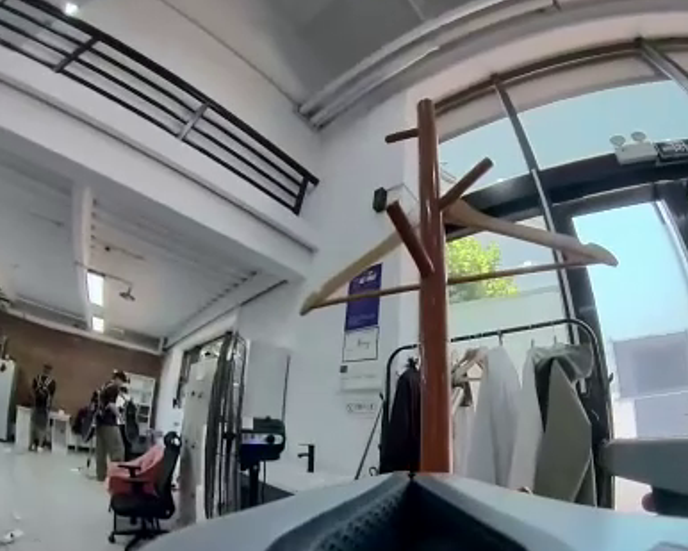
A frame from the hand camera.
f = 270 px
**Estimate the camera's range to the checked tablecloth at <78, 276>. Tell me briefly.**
I can't see the checked tablecloth here.

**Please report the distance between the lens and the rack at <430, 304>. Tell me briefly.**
Approximately 279 millimeters.

